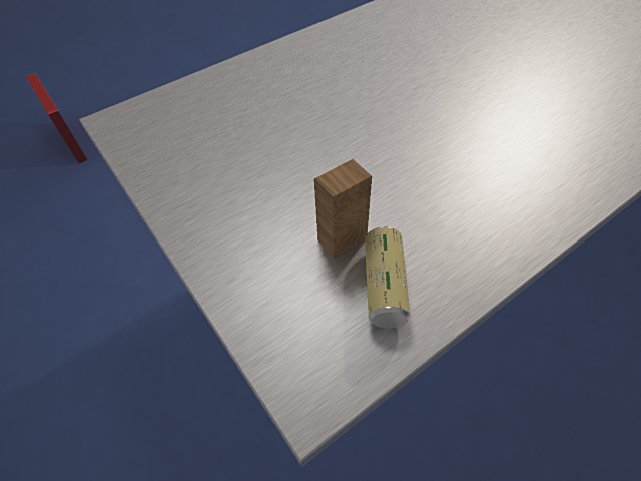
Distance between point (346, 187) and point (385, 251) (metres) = 0.104 m
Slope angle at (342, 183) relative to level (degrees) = 0°
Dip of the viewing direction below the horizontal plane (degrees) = 53°
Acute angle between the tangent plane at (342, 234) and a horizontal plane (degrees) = 90°
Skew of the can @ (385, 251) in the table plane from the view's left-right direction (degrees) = 89°
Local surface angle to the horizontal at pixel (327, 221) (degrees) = 90°
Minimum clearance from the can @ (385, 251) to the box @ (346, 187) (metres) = 0.012 m
